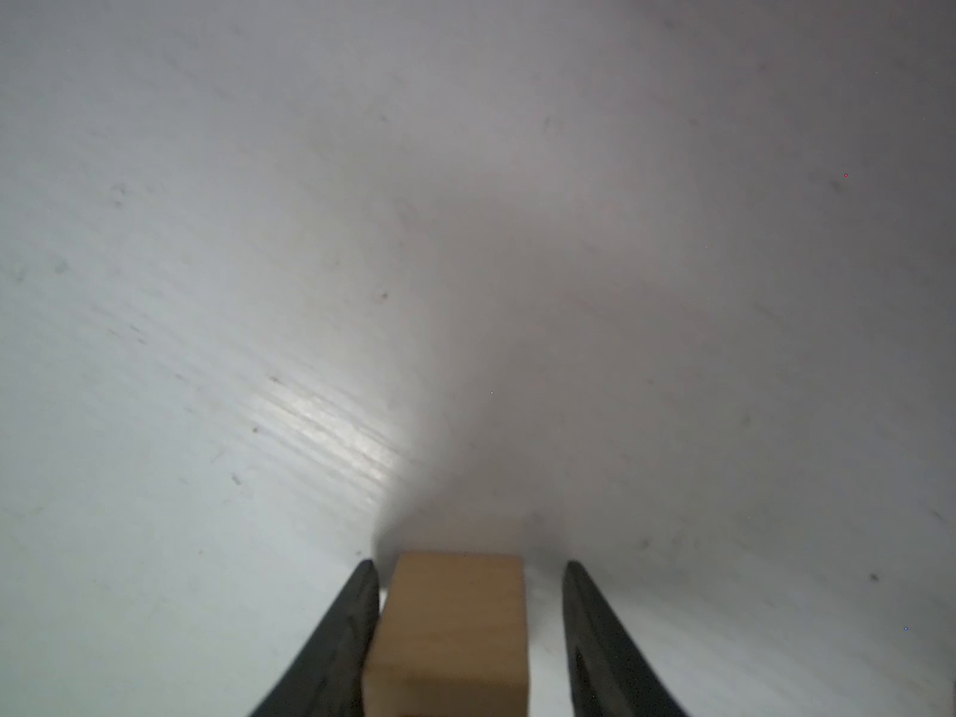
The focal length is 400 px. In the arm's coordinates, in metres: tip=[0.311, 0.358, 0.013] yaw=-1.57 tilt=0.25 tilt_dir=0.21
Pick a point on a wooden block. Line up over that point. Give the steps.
Wooden block: pixel (453, 634)
Spot straight below the gripper: (474, 585)
Offset right in the image ≈ -0.004 m
Offset up in the image ≈ 0.005 m, ignoring height (the point only appears below the landing spot because of the viewpoint)
Image right, in the arm's axes = (cos(yaw), sin(yaw)) = (cos(-1.57), sin(-1.57)) = (0.001, -1.000)
Image up, in the arm's axes = (-sin(yaw), cos(yaw)) = (1.000, 0.001)
Move = offset right × image right + offset up × image up = -0.004 × (0.001, -1.000) + 0.005 × (1.000, 0.001) = (0.005, 0.004) m
Target = tip + move = (0.311, 0.358) + (0.005, 0.004) = (0.316, 0.362) m
Length of the move = √(0.005² + 0.004²) = 0.006 m
Lined up before moving (within 0.02 m)? 0.006 < 0.02, so yes
